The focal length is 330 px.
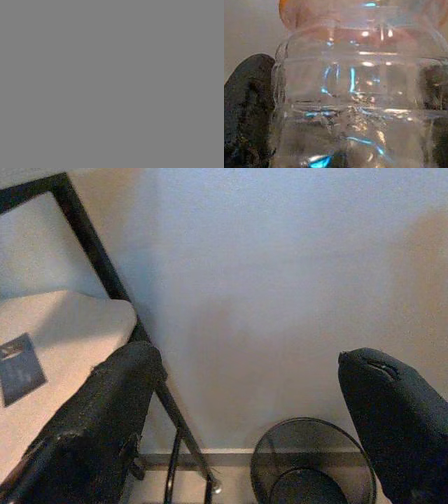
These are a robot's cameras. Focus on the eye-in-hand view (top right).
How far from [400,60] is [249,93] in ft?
0.11

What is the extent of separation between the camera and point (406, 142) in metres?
0.07

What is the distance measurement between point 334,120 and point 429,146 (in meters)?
0.02

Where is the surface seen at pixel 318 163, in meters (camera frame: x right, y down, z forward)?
(-0.003, 0.016, 0.069)

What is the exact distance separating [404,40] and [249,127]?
38mm

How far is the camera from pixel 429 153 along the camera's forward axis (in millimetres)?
71

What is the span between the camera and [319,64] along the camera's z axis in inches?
2.91

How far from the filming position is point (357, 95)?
0.07 meters

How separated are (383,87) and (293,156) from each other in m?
0.02

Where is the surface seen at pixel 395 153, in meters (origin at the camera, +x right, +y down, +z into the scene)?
(0.012, 0.014, 0.068)

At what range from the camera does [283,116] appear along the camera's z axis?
0.07 metres

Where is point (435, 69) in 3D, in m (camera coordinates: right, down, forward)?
(0.022, -0.003, 0.075)

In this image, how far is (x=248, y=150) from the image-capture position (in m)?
0.07

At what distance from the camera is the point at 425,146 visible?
70mm

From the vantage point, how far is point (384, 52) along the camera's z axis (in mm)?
73

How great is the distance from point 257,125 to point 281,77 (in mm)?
13

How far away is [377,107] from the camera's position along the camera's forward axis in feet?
0.23
